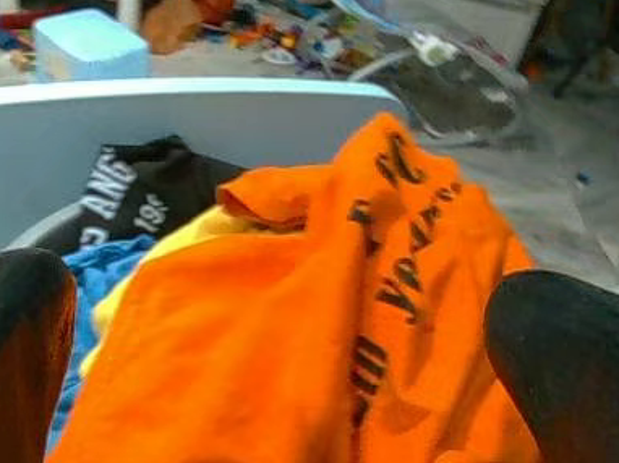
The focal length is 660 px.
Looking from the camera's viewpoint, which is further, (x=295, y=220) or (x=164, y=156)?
(x=164, y=156)

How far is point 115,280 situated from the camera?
1.243 feet

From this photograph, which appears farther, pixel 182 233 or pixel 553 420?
pixel 182 233

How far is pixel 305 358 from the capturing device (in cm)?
25.5

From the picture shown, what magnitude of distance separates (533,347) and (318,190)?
217 millimetres

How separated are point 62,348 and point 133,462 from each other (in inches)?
6.25

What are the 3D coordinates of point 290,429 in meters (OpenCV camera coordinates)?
(-0.007, 0.073, 0.242)

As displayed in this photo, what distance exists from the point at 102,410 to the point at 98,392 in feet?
0.036

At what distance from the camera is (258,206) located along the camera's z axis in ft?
1.251

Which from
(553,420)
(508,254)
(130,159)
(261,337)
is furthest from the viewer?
(130,159)

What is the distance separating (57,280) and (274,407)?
0.557ft

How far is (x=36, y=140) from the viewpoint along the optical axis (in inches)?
18.31

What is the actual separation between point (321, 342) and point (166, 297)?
7.8 cm

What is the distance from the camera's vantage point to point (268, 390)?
25.1cm

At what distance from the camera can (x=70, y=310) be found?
0.097m

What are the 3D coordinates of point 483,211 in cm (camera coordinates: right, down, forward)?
(9.1, -1.0, 36.1)

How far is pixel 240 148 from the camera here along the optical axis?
0.538m

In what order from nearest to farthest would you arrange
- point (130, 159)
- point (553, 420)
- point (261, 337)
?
point (553, 420) < point (261, 337) < point (130, 159)

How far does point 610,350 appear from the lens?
76mm

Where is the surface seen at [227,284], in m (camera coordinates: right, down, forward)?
(-0.038, 0.024, 0.298)

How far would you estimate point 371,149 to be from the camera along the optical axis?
30.6 cm

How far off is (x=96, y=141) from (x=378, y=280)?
0.946 feet

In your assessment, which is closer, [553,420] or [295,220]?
[553,420]
